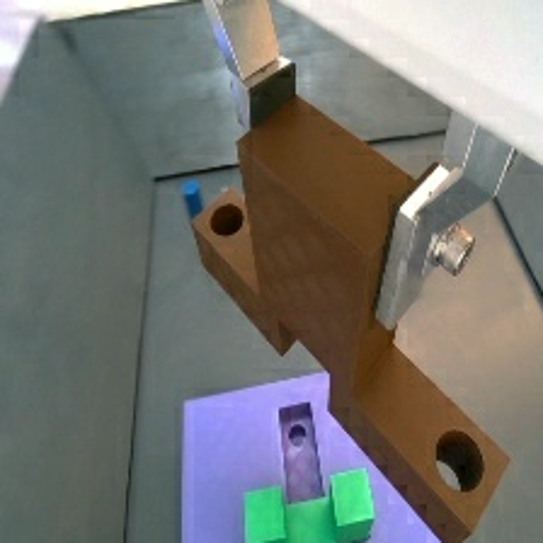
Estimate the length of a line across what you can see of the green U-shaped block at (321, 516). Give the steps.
Actual size ≈ 9.8 cm
Endpoints: (246, 532), (371, 506)
Size in pixels = sqrt((371 - 246)^2 + (532 - 506)^2) = 128 px
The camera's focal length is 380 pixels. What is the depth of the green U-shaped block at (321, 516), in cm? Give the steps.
Distance = focal length * actual size / size in pixels = 380 * 9.8 / 128 = 29.1 cm
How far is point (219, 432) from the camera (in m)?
0.38
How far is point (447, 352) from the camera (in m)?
0.48
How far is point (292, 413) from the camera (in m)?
0.40
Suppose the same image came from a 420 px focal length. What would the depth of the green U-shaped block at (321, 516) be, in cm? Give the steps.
Distance = focal length * actual size / size in pixels = 420 * 9.8 / 128 = 32.2 cm
